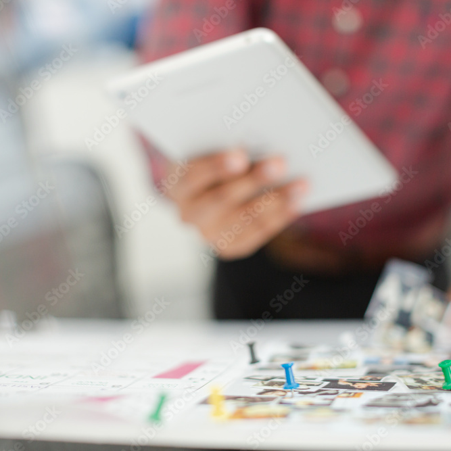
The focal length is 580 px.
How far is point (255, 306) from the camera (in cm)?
75.8
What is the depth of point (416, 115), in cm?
68.8
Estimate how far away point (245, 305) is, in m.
0.760
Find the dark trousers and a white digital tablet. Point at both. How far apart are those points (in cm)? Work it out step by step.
Dark trousers: at (292, 291), depth ≈ 74.3 cm
White digital tablet: at (255, 115), depth ≈ 53.8 cm
Offset across the image ≈ 18.9 cm
Depth offset = 74.3 − 53.8 = 20.5 cm
Distance = √(offset across the image² + depth offset²) = √(18.9² + 20.5²) = 27.9 cm
